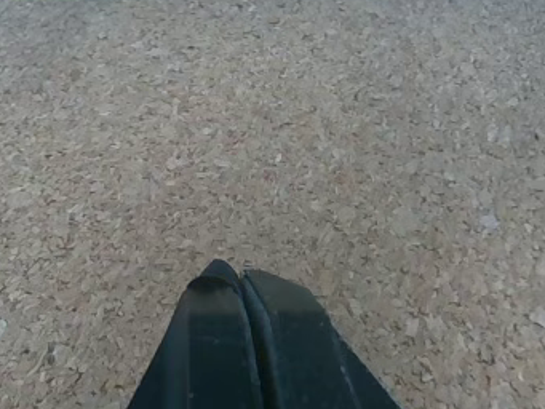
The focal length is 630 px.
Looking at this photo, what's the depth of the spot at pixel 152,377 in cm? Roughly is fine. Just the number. 8
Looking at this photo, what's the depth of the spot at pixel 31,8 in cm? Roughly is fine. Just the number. 17
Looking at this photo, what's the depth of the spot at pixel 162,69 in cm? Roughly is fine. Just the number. 15
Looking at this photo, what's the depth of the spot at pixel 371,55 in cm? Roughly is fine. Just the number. 16
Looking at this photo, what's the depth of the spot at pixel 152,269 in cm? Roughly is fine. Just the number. 11
